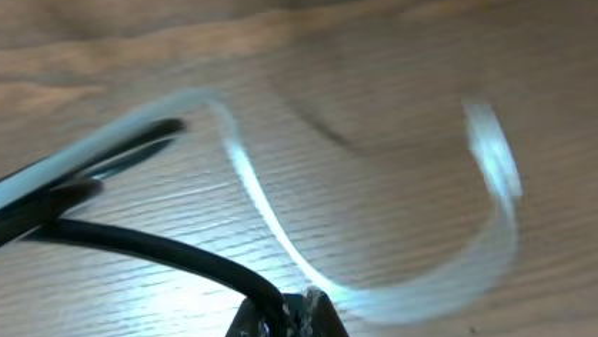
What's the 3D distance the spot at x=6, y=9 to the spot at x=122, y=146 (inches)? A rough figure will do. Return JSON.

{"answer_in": 3}

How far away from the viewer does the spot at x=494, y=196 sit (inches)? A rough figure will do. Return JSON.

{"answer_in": 9}

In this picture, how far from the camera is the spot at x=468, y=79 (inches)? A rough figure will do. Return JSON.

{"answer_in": 9}

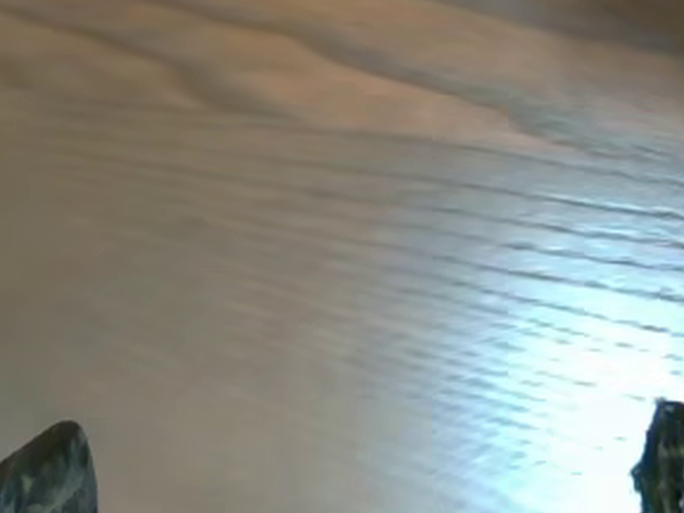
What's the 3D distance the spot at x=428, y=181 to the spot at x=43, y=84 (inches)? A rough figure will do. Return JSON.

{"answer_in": 5}

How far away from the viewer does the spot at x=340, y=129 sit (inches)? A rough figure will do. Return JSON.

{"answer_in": 7}

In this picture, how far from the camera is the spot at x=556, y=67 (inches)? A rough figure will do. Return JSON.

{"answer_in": 6}

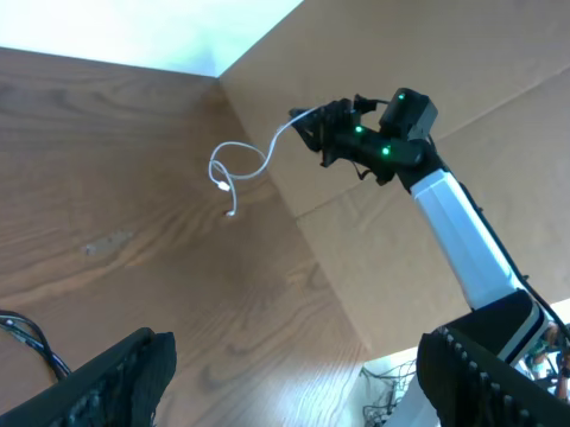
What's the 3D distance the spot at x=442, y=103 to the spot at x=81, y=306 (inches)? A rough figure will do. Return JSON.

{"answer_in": 28}

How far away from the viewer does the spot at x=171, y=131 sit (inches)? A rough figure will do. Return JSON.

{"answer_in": 30}

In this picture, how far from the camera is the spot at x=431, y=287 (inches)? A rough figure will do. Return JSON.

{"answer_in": 34}

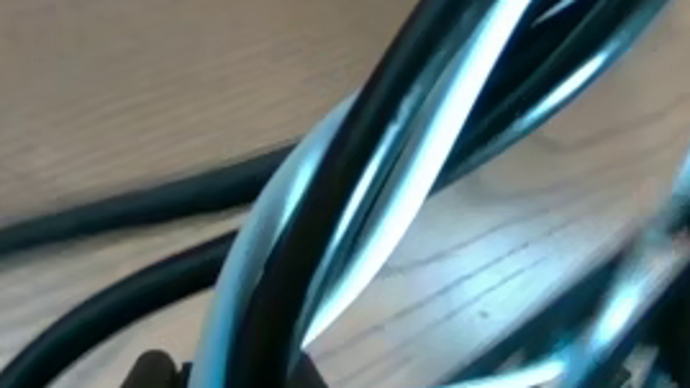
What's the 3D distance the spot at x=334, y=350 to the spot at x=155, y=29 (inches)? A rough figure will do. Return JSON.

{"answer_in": 8}

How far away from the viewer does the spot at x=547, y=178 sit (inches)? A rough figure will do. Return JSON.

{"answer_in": 23}

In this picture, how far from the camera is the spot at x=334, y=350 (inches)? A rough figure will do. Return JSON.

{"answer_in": 18}

